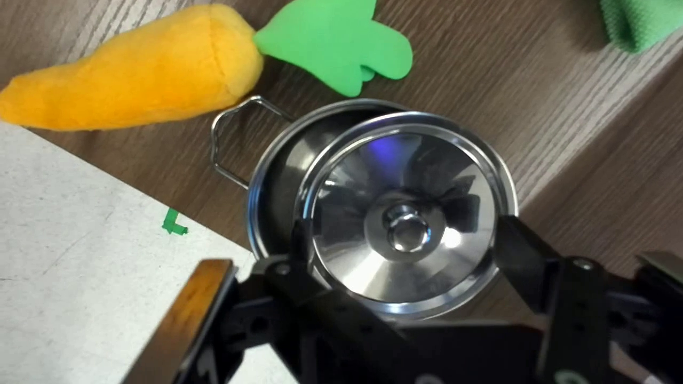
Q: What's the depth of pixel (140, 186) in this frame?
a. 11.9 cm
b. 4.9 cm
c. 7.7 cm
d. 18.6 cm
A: d
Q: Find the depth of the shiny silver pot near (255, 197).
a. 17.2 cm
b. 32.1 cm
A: a
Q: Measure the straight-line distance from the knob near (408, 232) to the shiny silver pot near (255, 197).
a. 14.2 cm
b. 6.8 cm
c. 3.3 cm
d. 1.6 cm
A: b
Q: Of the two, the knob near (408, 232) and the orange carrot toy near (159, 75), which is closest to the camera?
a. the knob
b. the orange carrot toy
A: b
